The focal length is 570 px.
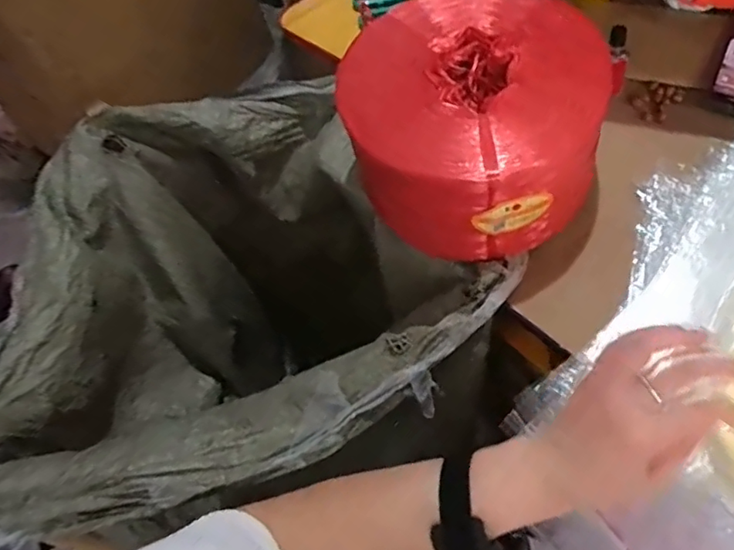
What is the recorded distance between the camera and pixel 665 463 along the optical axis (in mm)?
329

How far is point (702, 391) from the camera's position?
1.045ft

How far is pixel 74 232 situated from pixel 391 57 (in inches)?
16.07

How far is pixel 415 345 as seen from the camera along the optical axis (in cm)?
53.7

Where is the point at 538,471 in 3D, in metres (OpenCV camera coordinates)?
(0.115, 0.130, 0.372)

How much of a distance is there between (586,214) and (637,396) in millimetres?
260

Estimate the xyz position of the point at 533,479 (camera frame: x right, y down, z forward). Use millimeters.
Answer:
(112, 136, 373)

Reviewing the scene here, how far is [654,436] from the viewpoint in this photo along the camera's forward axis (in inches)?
12.68

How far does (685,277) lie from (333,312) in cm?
57.2

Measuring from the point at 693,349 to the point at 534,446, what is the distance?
0.123m

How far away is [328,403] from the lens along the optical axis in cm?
56.7

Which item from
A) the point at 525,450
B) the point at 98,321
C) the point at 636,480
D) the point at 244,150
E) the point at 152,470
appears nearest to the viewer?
the point at 636,480

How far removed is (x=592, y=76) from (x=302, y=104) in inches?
16.21

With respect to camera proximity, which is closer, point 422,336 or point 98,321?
point 422,336

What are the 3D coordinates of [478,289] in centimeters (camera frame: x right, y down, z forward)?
(10.6, 1.4, 52.5)

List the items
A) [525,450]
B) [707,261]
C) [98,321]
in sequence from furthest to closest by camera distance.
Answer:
[98,321]
[707,261]
[525,450]

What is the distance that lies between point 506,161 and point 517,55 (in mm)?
139

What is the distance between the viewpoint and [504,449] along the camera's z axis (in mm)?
388

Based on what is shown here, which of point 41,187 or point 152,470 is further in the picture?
point 41,187

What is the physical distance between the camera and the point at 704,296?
1.466 feet

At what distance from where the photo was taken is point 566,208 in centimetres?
53.0

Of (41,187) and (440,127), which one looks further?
(41,187)

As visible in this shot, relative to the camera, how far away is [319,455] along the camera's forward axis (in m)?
0.550
